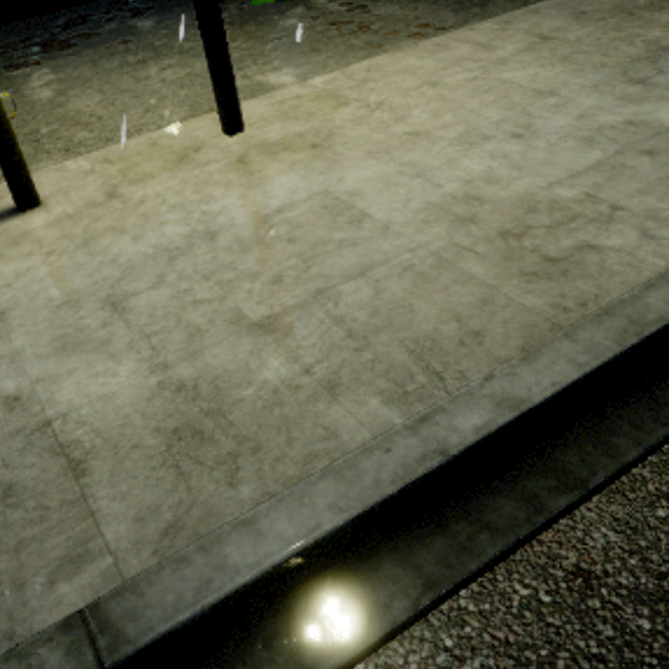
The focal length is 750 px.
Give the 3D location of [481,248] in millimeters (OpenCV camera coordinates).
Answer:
(970, -586, 4944)

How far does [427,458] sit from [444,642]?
782 mm

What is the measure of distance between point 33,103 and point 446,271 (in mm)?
6935

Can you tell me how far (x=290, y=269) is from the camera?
5.04 m

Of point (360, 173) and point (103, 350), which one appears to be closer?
point (103, 350)

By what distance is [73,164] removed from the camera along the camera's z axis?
708 centimetres

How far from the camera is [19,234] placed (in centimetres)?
601

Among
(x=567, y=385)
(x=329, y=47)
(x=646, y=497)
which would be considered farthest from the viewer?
(x=329, y=47)

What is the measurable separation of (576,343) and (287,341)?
162 cm

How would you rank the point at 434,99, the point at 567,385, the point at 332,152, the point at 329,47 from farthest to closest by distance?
the point at 329,47
the point at 434,99
the point at 332,152
the point at 567,385

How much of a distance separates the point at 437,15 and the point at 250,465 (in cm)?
851

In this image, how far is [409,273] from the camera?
481 cm

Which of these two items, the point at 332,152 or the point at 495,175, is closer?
the point at 495,175

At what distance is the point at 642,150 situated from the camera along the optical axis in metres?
5.78

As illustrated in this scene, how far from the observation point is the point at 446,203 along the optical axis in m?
5.49

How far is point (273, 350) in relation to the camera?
4346 millimetres

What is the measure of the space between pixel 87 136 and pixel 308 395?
5459mm

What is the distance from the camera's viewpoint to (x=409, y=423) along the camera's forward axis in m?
3.71

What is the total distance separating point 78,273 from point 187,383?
1.71m

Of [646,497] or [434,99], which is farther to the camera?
[434,99]

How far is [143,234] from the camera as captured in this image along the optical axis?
5727mm

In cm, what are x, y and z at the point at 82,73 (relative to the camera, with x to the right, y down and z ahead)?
(-353, -367, 1016)

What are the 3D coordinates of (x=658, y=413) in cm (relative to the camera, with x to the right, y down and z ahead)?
(164, 39, 385)
